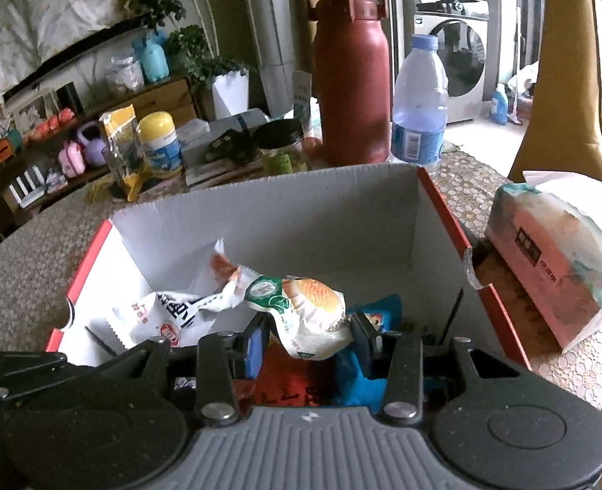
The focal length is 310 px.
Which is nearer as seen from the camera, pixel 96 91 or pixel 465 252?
pixel 465 252

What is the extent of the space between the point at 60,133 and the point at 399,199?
1803 mm

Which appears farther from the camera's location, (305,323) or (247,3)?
(247,3)

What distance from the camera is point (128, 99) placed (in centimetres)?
127.8

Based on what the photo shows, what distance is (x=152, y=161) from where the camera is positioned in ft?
1.514

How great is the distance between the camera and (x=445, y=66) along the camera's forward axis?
1.374 metres

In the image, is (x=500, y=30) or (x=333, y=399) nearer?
(x=333, y=399)

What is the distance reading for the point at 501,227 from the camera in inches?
10.19

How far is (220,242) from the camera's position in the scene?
26.9 cm

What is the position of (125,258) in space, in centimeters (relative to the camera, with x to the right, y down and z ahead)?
(-16.7, 1.3, 26.4)

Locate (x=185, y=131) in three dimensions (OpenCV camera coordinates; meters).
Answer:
(-0.201, -0.194, 0.489)

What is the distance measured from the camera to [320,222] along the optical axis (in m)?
0.262

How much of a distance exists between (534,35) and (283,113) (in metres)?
2.040

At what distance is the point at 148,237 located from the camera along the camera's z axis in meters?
0.261

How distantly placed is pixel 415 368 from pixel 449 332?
0.495 ft

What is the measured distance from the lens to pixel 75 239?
422 millimetres

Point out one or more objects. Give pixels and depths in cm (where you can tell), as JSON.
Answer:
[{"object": "yellow bag", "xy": [121, 150], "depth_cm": 43.3}, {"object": "tissue pack", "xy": [563, 258], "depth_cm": 18.1}, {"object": "yellow-capped jar", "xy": [161, 144], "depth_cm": 44.4}, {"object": "blue packet", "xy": [379, 317]}, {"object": "tall red thermos", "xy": [350, 83], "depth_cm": 34.5}, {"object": "water bottle", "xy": [421, 104]}]

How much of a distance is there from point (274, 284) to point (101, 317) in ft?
0.563
